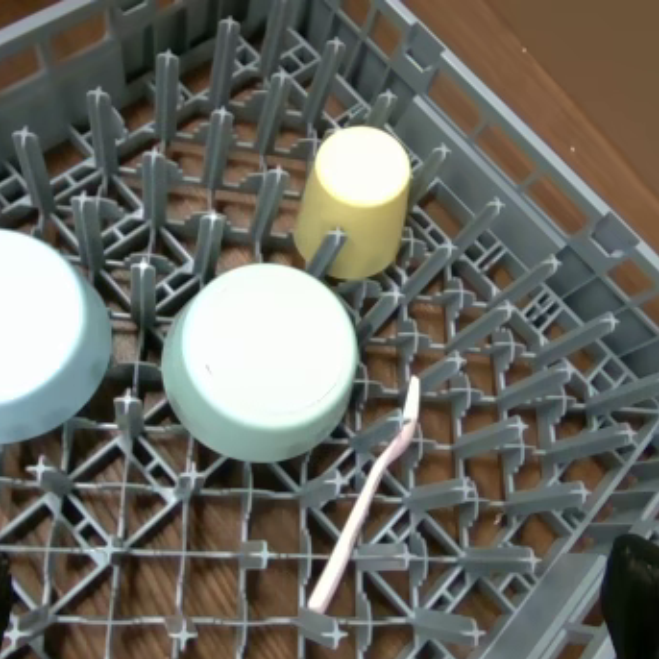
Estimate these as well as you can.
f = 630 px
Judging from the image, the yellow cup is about 10.2 centimeters long.
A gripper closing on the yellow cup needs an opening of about 6.4 centimeters.
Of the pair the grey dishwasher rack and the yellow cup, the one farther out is the grey dishwasher rack.
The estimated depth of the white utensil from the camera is 37.9 centimeters.
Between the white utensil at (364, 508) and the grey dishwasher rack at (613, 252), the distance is 25.1 centimeters.
